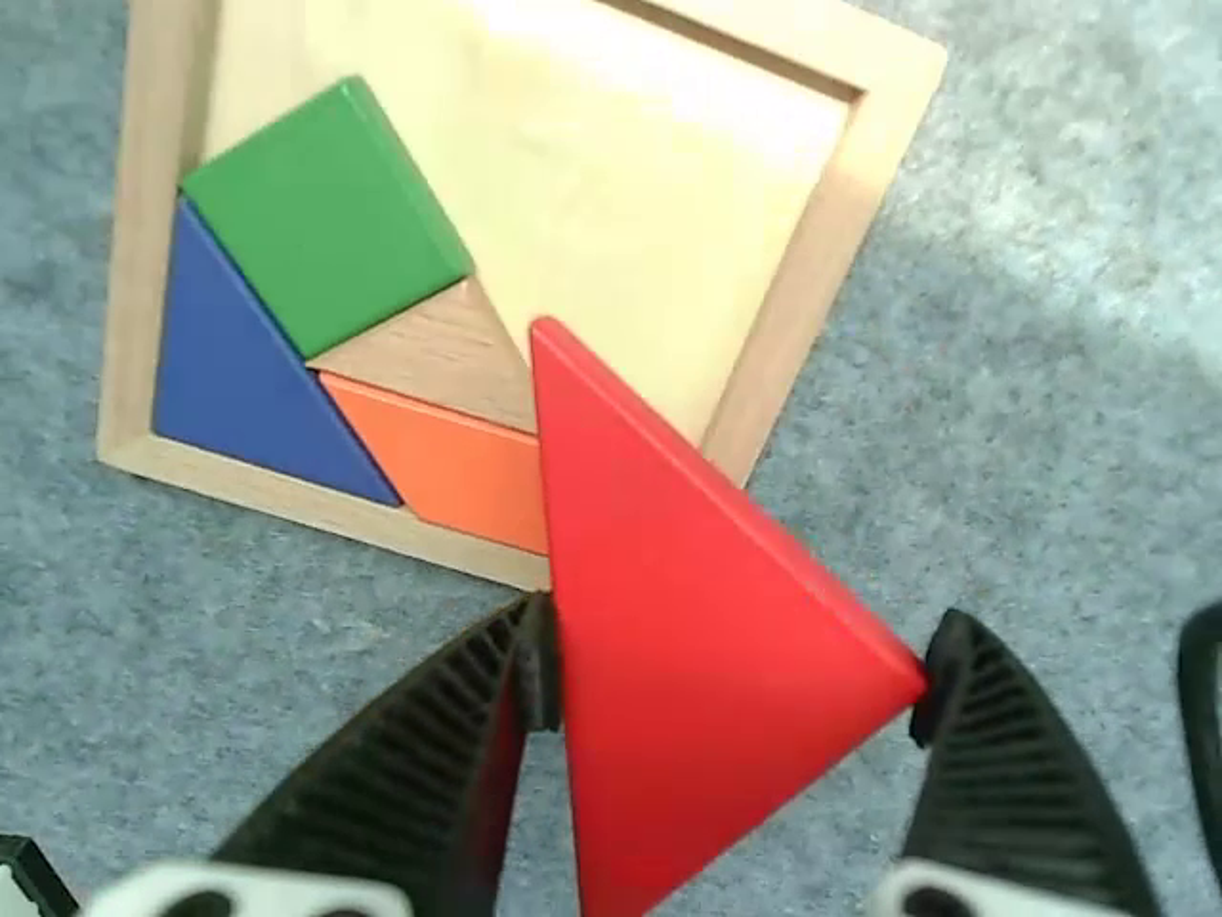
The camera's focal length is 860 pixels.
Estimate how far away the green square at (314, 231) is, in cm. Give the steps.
True size ≈ 3.5 cm
Edges: (245, 274), (416, 170)
Apparent size = √((416 - 245)² + (274 - 170)²) = 200 px
Depth = focal length · true size / apparent size = 860 · 3.5 / 200 = 15.1 cm
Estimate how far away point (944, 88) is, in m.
0.14
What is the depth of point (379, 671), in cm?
20.2
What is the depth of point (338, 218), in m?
0.14
